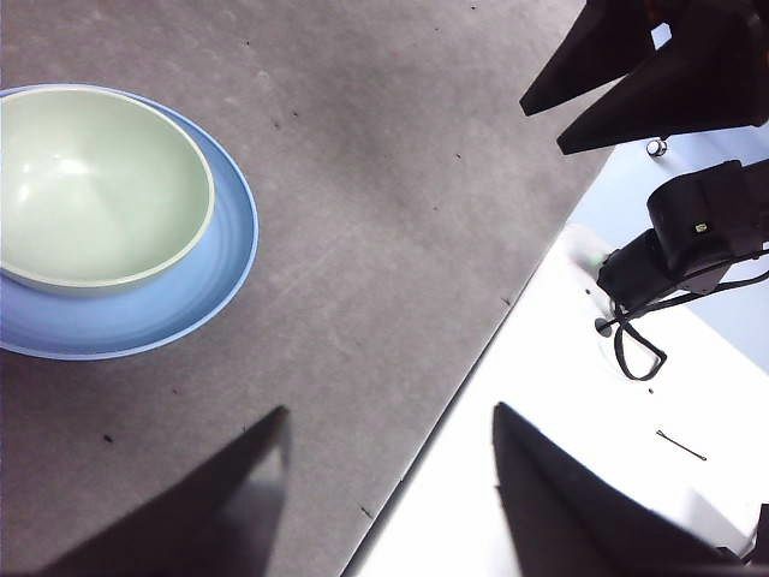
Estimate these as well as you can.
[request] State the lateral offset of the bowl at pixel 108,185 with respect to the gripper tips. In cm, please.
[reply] 17.8 cm left.
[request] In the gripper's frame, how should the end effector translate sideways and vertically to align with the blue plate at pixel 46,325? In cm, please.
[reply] 18.6 cm left and 4.9 cm down.
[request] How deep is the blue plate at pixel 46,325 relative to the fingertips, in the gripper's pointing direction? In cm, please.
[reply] 16.1 cm.
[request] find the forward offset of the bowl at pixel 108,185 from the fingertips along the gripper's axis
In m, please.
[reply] 0.237 m.
